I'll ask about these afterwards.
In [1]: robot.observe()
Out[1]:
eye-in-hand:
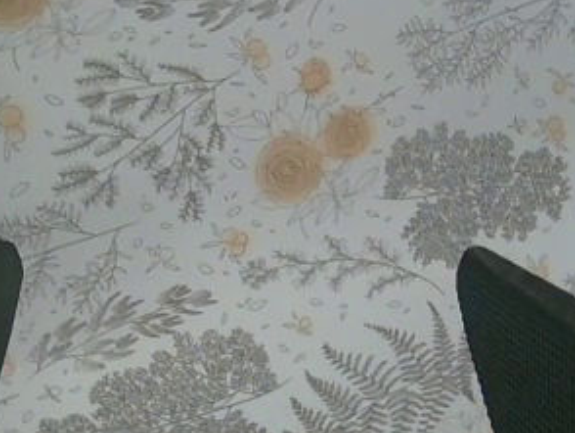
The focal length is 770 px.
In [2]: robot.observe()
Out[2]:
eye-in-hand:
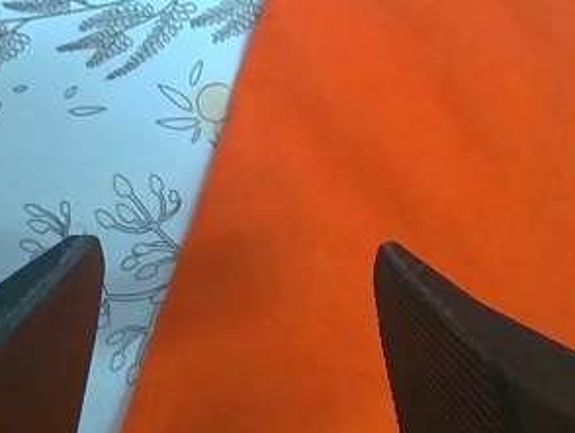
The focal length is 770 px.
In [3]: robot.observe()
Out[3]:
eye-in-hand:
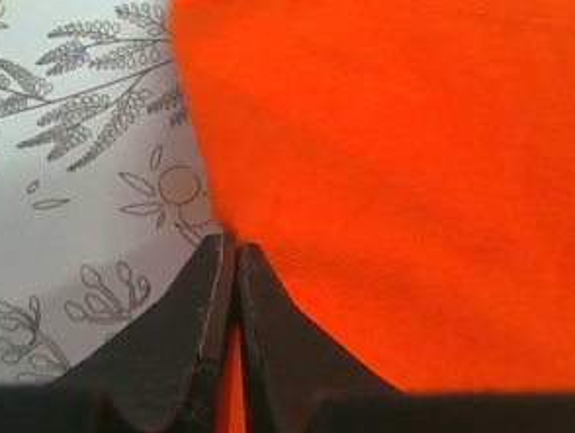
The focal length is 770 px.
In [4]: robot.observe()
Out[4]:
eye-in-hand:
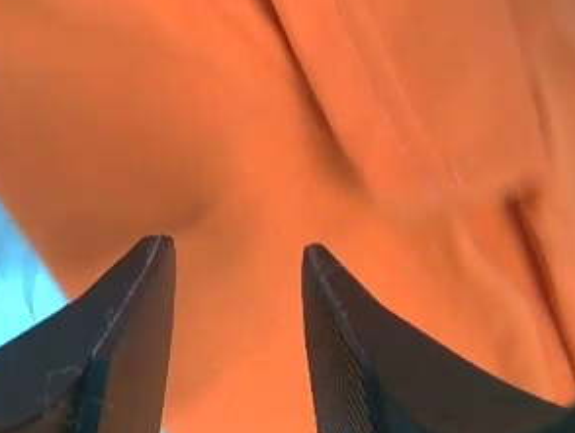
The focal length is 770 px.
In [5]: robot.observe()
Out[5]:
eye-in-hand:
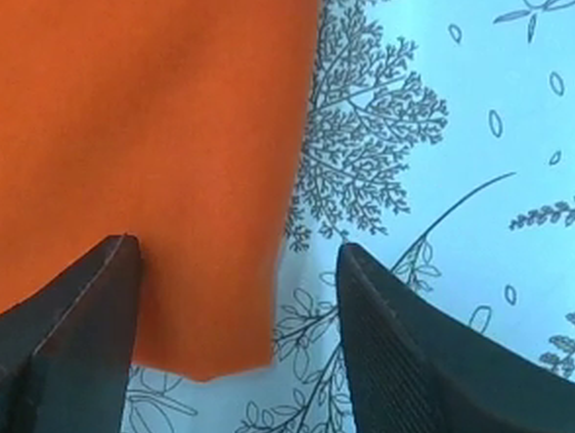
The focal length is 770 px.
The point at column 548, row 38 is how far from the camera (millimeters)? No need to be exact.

166

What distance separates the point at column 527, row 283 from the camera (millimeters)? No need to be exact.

171

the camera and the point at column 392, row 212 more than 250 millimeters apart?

no

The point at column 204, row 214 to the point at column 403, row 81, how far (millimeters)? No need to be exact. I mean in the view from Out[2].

64

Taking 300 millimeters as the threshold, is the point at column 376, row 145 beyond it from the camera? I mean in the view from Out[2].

no

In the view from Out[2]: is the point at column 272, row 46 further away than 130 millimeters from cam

yes

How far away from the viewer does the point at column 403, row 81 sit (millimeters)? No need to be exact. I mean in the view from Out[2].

206

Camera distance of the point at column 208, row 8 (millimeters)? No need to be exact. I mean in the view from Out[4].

161

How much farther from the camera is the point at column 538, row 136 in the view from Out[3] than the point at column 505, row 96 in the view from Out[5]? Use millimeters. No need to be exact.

37

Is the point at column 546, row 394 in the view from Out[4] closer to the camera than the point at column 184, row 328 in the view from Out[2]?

no

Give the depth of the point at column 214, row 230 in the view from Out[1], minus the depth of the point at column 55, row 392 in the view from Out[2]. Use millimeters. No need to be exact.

319

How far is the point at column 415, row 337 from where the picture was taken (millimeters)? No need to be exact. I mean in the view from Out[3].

193

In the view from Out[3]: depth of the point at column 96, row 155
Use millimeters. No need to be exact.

196

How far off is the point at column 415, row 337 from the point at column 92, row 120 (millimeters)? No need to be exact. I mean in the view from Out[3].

98

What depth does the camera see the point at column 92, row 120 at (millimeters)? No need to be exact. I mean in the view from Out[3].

196

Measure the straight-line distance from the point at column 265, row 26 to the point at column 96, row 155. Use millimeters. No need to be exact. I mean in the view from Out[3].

55

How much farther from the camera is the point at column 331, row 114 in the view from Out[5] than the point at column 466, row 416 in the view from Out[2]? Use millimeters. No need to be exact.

76

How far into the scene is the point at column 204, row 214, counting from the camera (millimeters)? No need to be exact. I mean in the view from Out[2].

200

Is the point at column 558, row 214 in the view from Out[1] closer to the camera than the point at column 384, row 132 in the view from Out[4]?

no

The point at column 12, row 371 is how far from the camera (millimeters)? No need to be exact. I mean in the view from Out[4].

83

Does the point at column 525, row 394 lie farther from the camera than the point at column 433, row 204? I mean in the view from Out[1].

no

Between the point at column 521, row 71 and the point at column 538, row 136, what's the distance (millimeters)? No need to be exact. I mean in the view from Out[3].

18

